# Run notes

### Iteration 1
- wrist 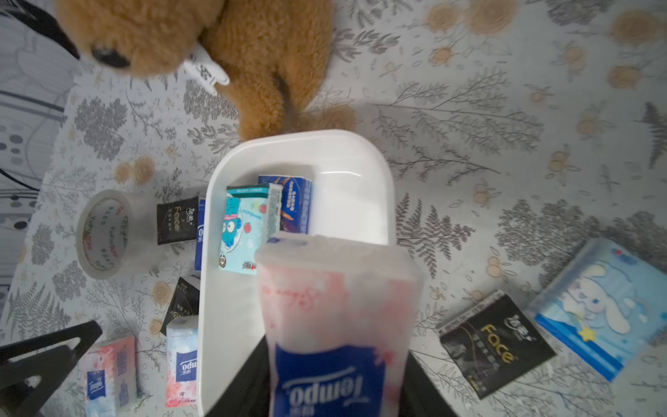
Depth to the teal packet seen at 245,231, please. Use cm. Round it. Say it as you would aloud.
twenty centimetres

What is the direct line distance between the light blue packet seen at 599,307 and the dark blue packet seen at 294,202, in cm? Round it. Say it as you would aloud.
twenty-four centimetres

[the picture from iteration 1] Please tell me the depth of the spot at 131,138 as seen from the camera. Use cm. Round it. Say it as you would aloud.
thirty-four centimetres


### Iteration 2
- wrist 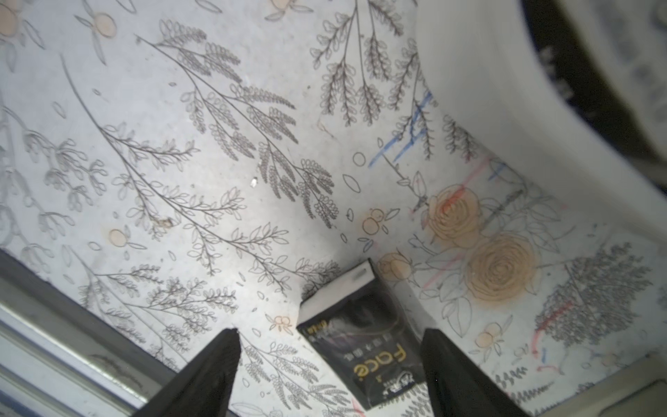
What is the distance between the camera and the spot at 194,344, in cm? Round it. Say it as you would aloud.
fourteen centimetres

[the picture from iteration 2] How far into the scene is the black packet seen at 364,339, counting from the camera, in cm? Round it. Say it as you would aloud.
eleven centimetres

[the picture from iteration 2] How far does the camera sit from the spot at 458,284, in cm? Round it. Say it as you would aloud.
thirteen centimetres

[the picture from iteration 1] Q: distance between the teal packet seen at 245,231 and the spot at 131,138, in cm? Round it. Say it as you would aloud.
twenty-eight centimetres

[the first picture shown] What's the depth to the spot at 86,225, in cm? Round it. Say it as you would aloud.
twenty-nine centimetres

